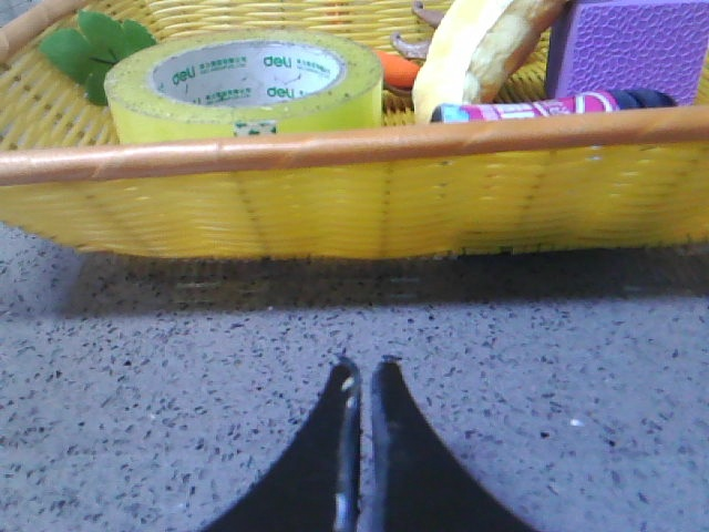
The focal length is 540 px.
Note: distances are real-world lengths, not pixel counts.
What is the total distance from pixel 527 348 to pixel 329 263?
0.266ft

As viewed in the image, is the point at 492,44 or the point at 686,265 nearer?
the point at 686,265

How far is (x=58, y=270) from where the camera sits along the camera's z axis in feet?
0.704

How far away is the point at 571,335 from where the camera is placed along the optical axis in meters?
0.179

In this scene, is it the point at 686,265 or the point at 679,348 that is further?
the point at 686,265

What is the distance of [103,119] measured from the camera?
278mm

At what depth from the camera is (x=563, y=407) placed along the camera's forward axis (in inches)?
6.21

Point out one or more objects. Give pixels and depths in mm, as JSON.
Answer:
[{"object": "banana", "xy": [476, 57], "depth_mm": 270}, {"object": "tape", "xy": [246, 83], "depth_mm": 267}, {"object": "yellow basket", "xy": [334, 212], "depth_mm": 170}]

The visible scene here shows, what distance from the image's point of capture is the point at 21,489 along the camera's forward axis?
14.3 cm

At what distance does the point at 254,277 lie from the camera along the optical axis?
0.207 metres

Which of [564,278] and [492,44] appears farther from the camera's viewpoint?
[492,44]

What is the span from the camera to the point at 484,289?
198 millimetres

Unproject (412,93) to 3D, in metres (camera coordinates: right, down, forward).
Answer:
(0.029, -0.087, 0.293)

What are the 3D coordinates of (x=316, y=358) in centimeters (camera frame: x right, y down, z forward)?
(-1.4, 3.4, 17.5)

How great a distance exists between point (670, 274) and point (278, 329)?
145mm

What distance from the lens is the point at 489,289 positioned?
198 mm

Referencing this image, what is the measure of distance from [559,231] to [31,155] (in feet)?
0.537

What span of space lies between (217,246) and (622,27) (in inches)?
8.21
